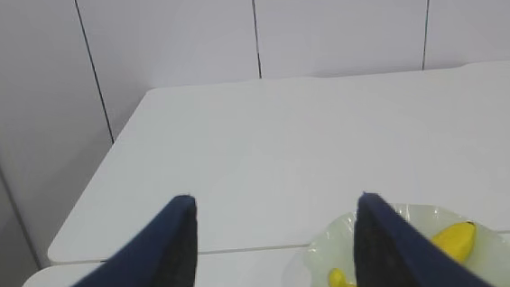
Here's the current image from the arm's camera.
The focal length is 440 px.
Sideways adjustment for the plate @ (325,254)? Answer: Right 6 cm
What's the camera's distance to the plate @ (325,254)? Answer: Around 48 cm
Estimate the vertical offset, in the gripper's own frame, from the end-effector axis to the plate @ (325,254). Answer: Down 25 cm
